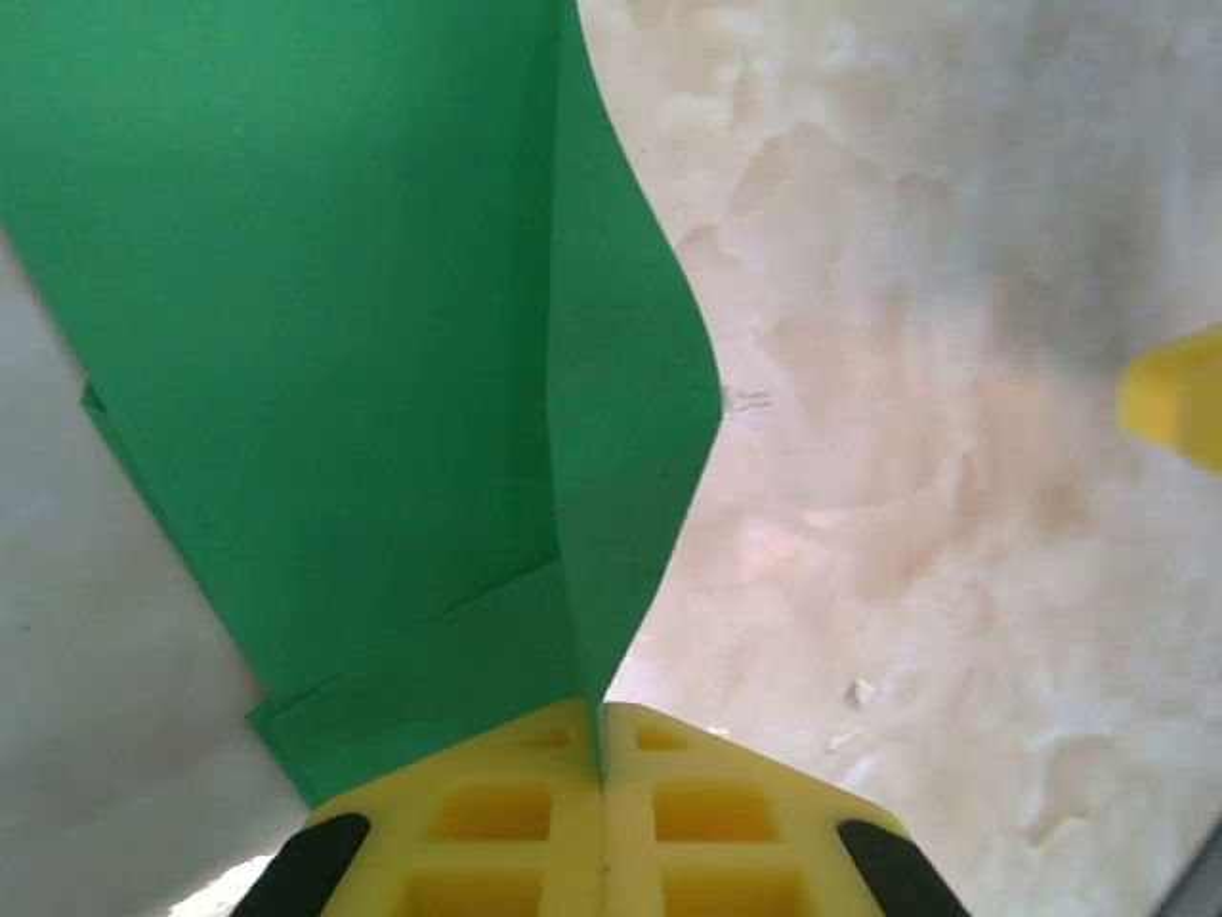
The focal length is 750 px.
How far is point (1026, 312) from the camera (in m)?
0.184
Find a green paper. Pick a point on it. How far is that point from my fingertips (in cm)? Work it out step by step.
Where the fingertips would meet: pixel (605, 739), depth ≈ 9.4 cm
Green paper: pixel (340, 247), depth ≈ 9.8 cm
Ahead = object depth - fingertip depth = 9.8 - 9.4 = 0.4 cm
Right of the fingertips ≈ -3.4 cm
Down from the fingertips ≈ -6.3 cm
Total distance = √(ahead² + right² + down²) = √(0.4² + (-3.4)² + (-6.3)²) = 7.2 cm
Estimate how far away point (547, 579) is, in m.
0.117
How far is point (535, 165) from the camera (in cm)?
11.2
